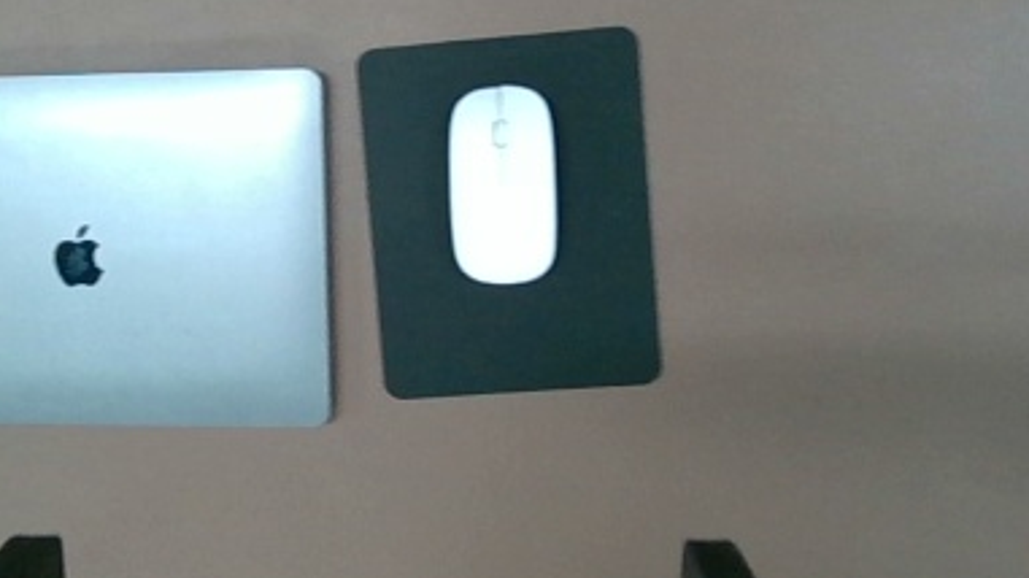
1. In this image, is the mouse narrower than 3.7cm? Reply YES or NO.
NO
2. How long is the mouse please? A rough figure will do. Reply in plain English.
I'd guess 11cm.
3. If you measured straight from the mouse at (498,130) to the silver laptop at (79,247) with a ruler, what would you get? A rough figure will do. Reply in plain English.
Roughly 26cm in a straight line.
